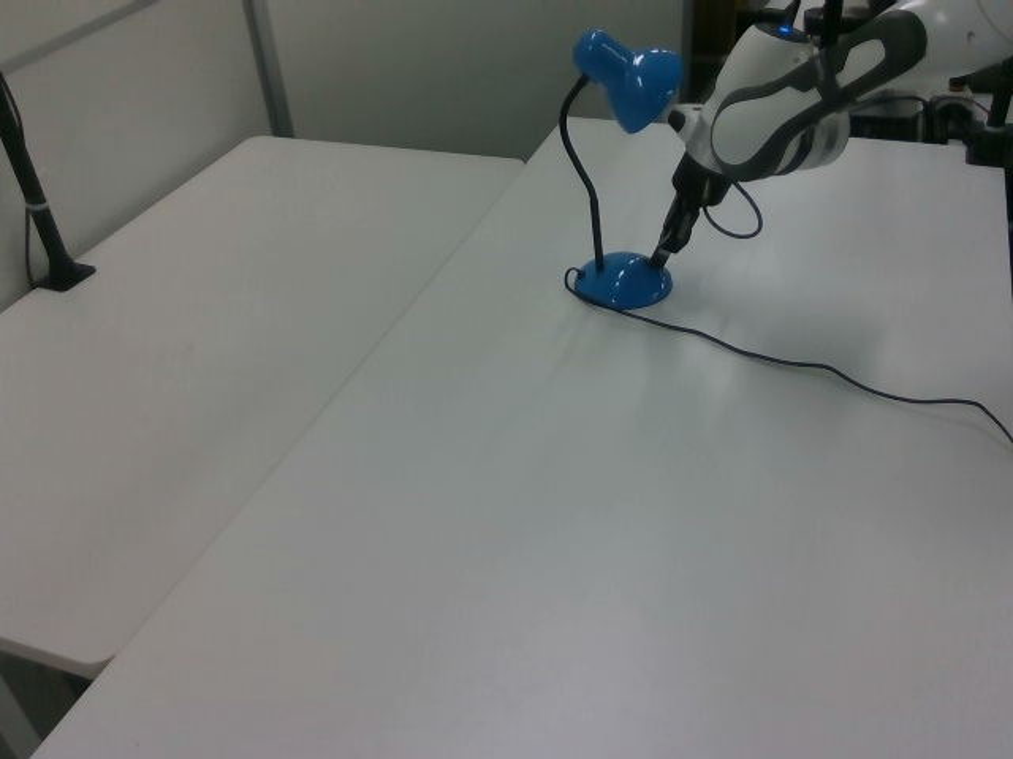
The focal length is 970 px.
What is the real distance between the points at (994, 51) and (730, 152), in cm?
27.1
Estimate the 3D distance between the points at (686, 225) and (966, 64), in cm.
40.5
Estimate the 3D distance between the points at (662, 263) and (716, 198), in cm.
13.4
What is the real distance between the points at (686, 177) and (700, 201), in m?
0.04
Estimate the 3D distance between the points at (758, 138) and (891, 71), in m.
0.15
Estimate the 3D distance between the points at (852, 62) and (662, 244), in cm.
39.1
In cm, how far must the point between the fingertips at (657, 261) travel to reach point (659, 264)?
1.4
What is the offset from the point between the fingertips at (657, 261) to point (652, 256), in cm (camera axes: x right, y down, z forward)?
-0.9, -0.5, -1.3
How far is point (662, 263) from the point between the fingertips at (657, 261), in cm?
1.8
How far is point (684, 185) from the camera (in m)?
1.25
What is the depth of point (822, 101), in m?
1.00
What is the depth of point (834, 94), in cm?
98.8
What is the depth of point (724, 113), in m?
1.08
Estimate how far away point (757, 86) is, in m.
1.14
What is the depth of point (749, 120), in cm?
105.1
